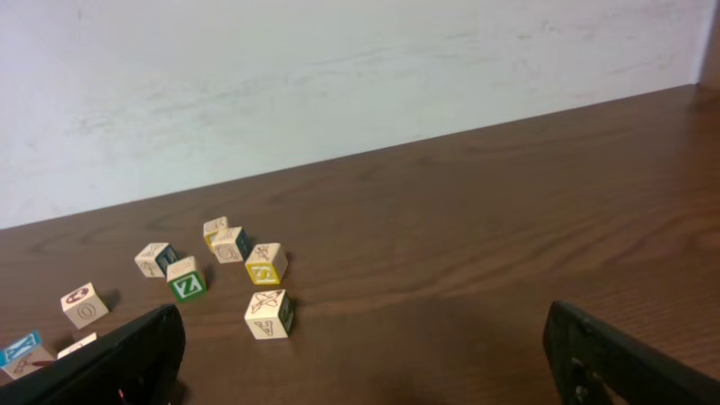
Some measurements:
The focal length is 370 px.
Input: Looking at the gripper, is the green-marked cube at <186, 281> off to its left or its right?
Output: left
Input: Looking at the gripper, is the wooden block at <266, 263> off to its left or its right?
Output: left
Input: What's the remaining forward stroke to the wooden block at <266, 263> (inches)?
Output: 9.2 in
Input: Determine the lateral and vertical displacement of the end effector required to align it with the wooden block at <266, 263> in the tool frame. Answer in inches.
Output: left by 3.6 in, down by 5.5 in
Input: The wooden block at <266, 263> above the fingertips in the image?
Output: yes
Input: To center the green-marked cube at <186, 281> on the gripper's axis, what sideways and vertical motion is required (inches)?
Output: left by 6.9 in, down by 6.2 in
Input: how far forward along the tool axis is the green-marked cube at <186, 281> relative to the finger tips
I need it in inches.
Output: 9.1 in
